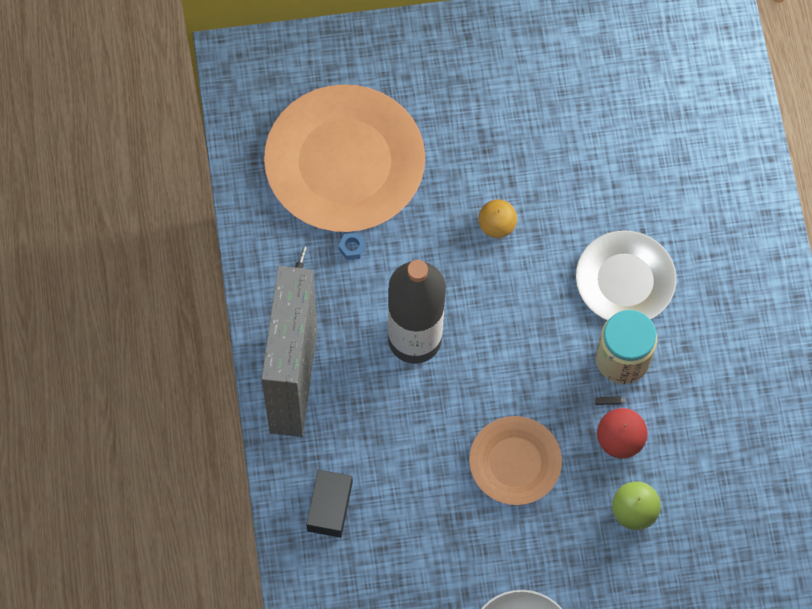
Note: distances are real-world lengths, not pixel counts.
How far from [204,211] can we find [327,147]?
3.132 feet

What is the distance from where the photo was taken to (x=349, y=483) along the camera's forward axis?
3.65 metres

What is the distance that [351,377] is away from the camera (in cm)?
375.2

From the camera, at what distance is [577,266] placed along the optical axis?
3807 millimetres

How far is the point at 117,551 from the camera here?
14.910 ft

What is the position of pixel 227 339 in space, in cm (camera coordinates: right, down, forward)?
(-36.1, 7.1, 470.0)

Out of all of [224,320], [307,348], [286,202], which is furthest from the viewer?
[224,320]

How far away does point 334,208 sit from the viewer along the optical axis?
3.85 meters

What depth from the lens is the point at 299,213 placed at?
3.83 metres

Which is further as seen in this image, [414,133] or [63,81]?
[63,81]

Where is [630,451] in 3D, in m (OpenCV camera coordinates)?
(0.354, 0.232, 3.658)

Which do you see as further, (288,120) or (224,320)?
(224,320)

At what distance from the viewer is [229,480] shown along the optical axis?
459.7cm

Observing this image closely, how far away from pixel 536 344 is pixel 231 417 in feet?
3.43

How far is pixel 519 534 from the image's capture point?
144.26 inches

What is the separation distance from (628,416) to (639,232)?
353mm

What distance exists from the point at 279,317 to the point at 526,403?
0.48 metres
